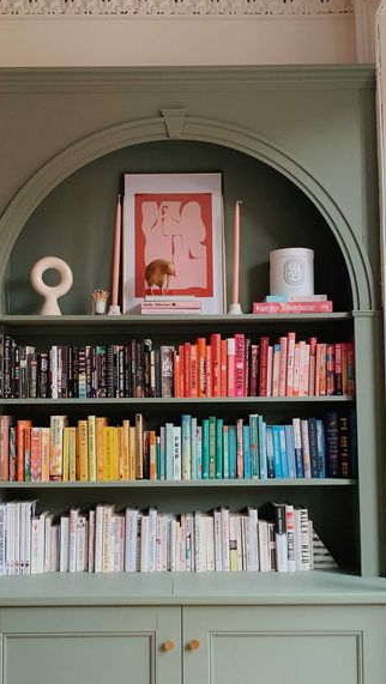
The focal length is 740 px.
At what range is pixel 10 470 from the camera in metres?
2.65

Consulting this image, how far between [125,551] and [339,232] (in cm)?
140

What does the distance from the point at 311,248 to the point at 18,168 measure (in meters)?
1.17

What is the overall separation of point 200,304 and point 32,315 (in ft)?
2.12

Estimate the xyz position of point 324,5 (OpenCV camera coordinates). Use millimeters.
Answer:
(528, -1356, 3021)

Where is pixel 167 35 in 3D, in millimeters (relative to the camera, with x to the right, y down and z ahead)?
(-106, -1245, 3026)

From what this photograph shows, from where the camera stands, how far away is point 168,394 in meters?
2.71

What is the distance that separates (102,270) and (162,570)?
3.88 feet

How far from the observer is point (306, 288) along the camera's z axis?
2.78m

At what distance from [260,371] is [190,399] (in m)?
0.30

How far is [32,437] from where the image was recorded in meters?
2.66

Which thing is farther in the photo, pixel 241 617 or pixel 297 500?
pixel 297 500

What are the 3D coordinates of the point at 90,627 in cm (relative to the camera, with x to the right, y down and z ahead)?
(-33, 92, 235)

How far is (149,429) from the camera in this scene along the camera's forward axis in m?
2.94

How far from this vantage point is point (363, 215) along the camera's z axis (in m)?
2.70

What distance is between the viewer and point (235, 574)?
2.62 metres

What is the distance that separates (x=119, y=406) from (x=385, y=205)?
125cm

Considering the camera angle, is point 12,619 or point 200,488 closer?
point 12,619

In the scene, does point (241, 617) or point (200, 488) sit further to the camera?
point (200, 488)

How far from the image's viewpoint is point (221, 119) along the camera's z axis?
271cm

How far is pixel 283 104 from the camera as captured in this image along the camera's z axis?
8.94 feet
